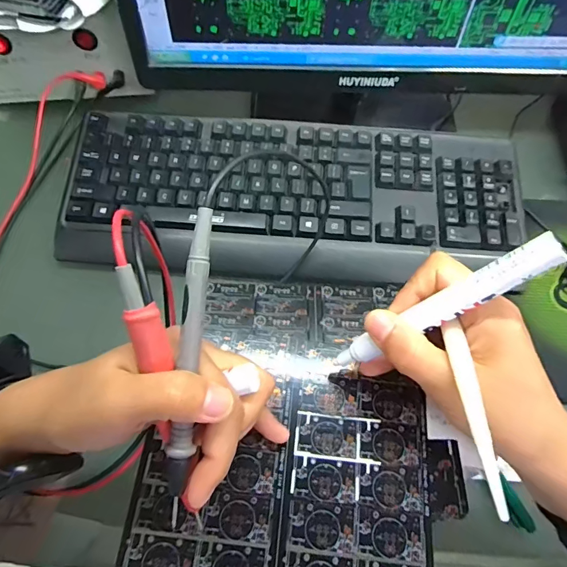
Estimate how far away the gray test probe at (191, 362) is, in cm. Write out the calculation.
Edge pixels: (198, 209), (177, 494)
Real size ≈ 13.0 cm
Apparent size = √((198 − 177)² + (494 − 209)²) = 286 px
Focal length ≈ 430 px
Depth = focal length × real size ÷ apparent size = 430 × 13.0 ÷ 286 = 19.5 cm
